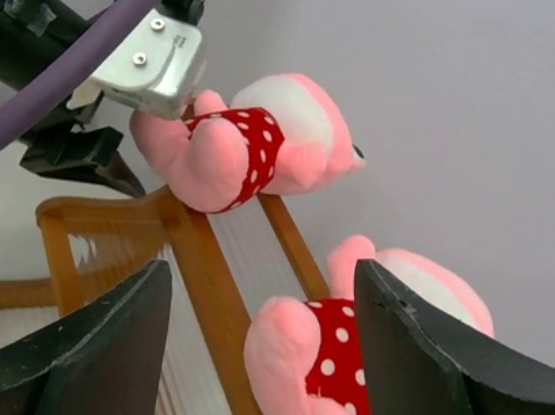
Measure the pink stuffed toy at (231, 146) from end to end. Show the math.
Real span ≈ 14.9 cm
Opposite edges: (150, 166), (343, 120)
Span in the image = √((343 − 150)² + (166 − 120)²) = 198 px
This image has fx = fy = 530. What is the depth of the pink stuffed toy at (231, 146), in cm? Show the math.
Distance = focal length × real span / span in the image = 530 × 14.9 / 198 = 39.9 cm
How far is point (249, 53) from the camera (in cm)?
66.0
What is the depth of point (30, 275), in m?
0.602
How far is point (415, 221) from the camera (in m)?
0.563
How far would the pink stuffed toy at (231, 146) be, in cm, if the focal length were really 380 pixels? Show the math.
Distance = focal length × real span / span in the image = 380 × 14.9 / 198 = 28.6 cm
